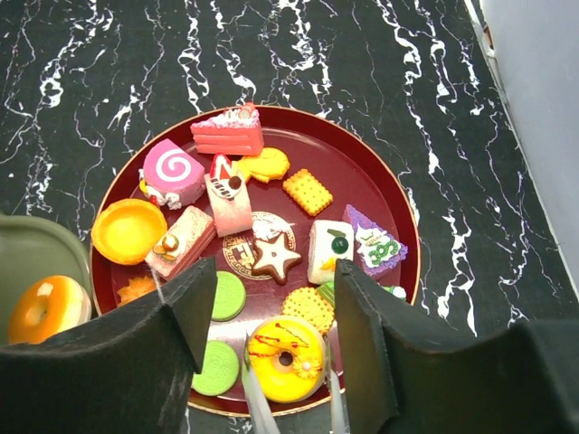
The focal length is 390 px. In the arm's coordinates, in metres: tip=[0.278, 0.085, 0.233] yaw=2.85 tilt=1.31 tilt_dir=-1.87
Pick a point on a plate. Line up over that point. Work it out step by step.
Plate: at (322, 148)
Spot straight below the gripper: (271, 339)
Gap right in the image ≈ 0.054 m
Gap up in the image ≈ 0.207 m
Image right, in the arm's axes = (cos(yaw), sin(yaw)) = (cos(2.85), sin(2.85)) = (-0.958, 0.287)
Image up, in the arm's axes = (-sin(yaw), cos(yaw)) = (-0.287, -0.958)
Move = gap right × image right + gap up × image up = 0.054 × (-0.958, 0.287) + 0.207 × (-0.287, -0.958) = (-0.111, -0.183) m
New position = tip + move = (0.278, 0.085) + (-0.111, -0.183) = (0.167, -0.098) m
Distance to move = √((-0.111)² + (-0.183)²) = 0.214 m
Lined up already (within 0.02 m)? 0.214 ≥ 0.02, so no
